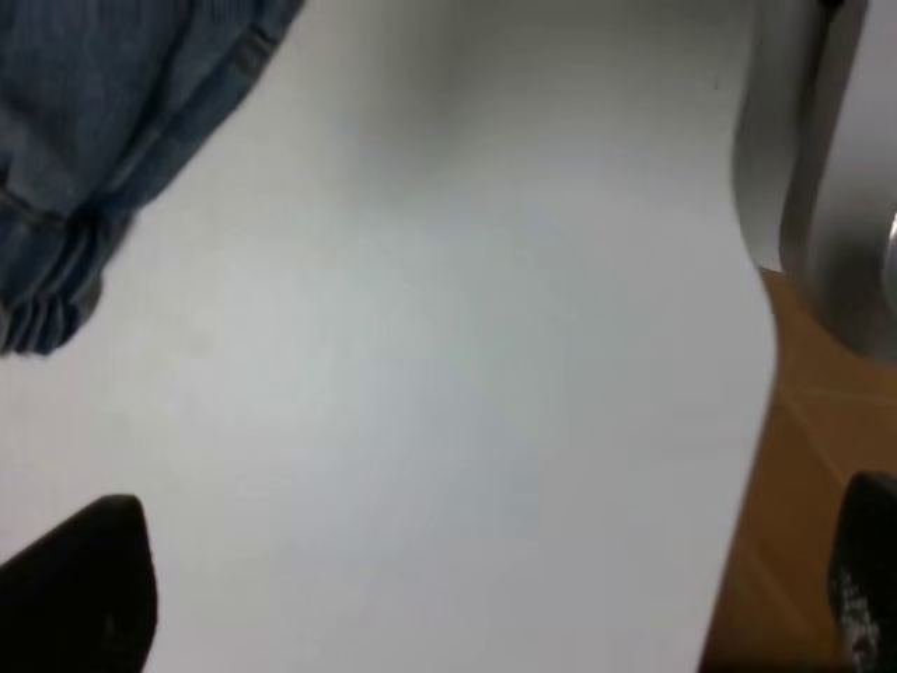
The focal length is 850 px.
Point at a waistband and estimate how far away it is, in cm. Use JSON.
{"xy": [46, 292], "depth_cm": 21.9}
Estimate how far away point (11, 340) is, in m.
0.220
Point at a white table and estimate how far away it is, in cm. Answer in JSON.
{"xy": [422, 352], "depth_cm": 23.3}
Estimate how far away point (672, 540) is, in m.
0.250
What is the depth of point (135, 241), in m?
0.225
